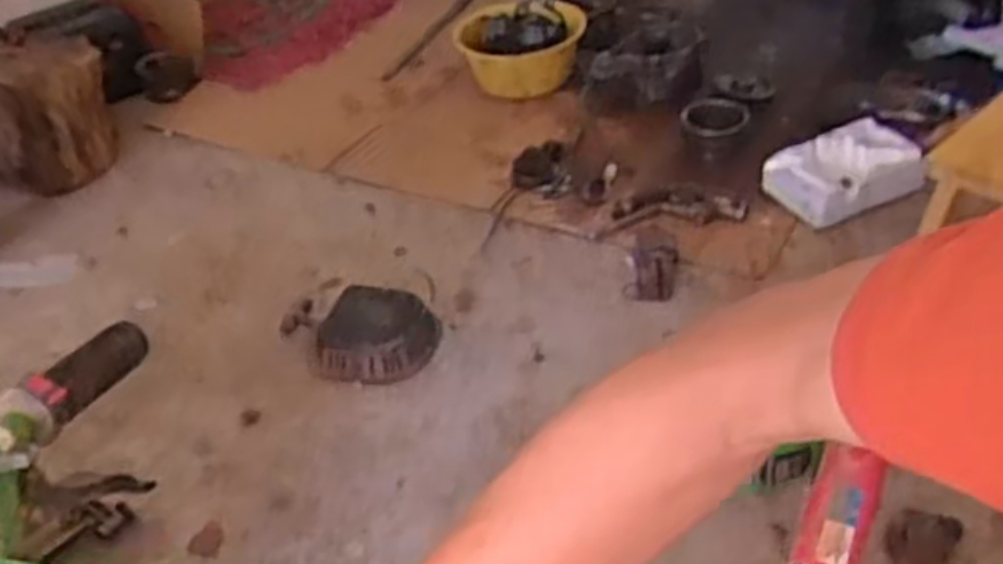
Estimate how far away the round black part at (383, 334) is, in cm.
146.1
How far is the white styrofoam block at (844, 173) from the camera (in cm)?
156.1
